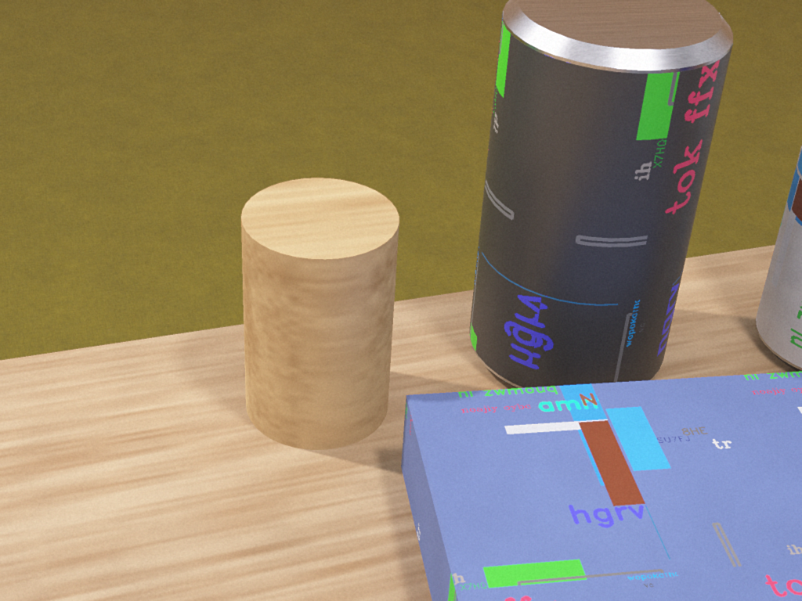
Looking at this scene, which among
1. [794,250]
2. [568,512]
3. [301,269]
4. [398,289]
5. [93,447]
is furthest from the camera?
[398,289]

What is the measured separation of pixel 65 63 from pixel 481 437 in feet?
7.32

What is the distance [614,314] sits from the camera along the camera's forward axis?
37.2 centimetres

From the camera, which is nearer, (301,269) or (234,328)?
(301,269)

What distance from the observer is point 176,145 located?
2148mm

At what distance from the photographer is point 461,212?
2.01 metres

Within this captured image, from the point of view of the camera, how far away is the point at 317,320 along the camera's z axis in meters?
0.34

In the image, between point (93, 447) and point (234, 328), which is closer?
point (93, 447)

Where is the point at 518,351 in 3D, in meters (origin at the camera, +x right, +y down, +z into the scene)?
(0.037, 0.016, 0.388)

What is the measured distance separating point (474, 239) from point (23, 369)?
61.79 inches

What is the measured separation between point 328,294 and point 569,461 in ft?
0.26

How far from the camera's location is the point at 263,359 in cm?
35.9

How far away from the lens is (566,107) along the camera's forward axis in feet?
1.10

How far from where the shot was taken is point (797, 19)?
280.7 cm

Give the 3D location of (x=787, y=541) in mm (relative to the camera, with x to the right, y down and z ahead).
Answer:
(97, 61, 310)

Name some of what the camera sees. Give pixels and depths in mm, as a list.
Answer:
- cylinder (318,311): 342 mm

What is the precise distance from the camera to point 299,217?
1.148ft

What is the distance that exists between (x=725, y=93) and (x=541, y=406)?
7.325 ft
